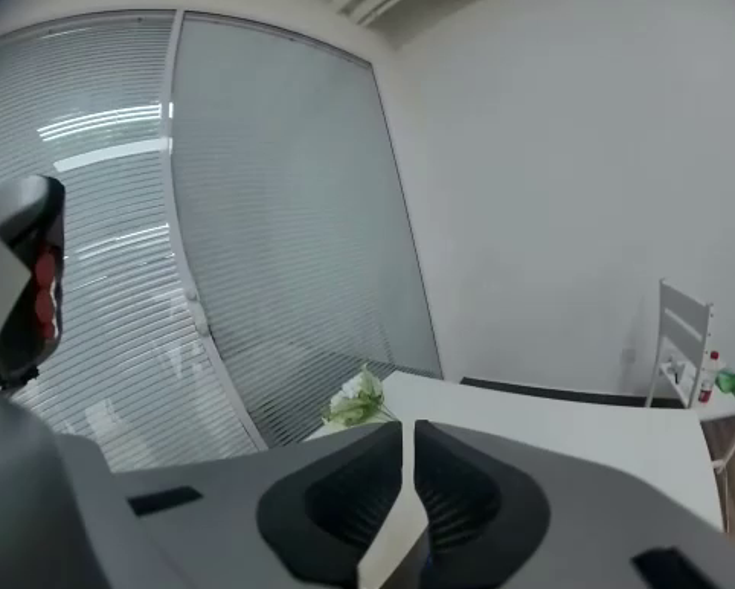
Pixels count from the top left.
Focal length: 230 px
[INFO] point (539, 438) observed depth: 30.7 cm
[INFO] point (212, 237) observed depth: 68.0 cm
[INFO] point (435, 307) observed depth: 144.6 cm
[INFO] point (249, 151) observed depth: 74.5 cm
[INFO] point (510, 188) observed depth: 101.1 cm
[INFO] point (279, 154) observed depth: 82.2 cm
